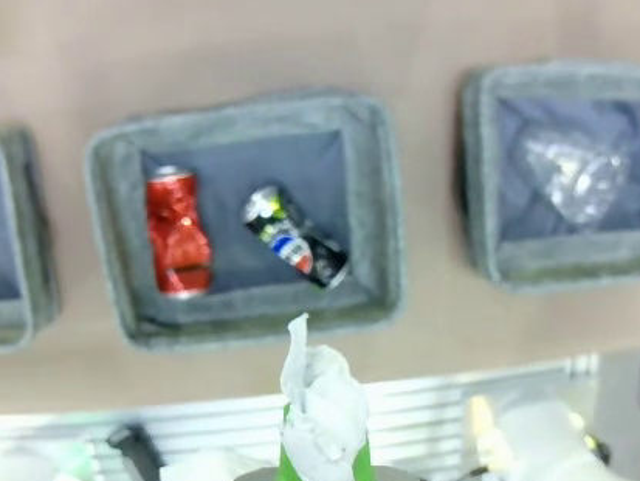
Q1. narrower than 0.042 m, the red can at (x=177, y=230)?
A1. nope

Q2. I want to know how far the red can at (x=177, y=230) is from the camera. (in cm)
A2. 55 cm

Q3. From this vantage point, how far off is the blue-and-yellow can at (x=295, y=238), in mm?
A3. 555 mm

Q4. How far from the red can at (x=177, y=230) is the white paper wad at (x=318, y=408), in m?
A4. 0.45 m

